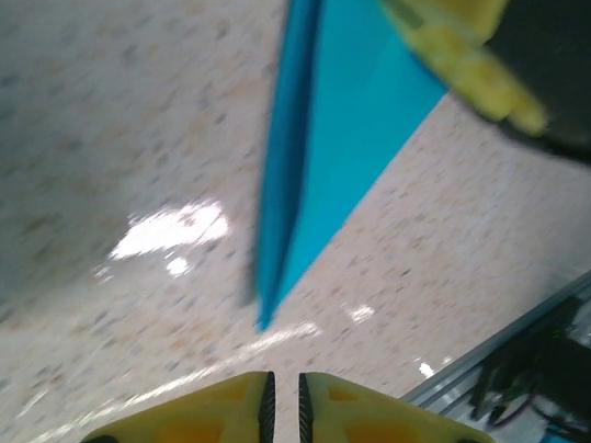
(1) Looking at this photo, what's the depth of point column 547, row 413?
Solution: Looking through the camera, point column 547, row 413 is about 41.2 centimeters away.
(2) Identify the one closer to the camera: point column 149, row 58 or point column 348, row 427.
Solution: Looking at point column 149, row 58 and point column 348, row 427, what sits nearer the lens is point column 348, row 427.
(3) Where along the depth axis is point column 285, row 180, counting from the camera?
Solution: The z-distance from the camera to point column 285, row 180 is 13.4 centimeters.
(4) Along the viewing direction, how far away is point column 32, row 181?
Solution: From the viewpoint of this photo, point column 32, row 181 is 8.9 centimeters away.
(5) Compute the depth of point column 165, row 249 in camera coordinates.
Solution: Point column 165, row 249 appears at a camera distance of 11.7 centimeters.
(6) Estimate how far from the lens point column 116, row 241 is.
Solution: The range from the camera to point column 116, row 241 is 10.7 centimeters.
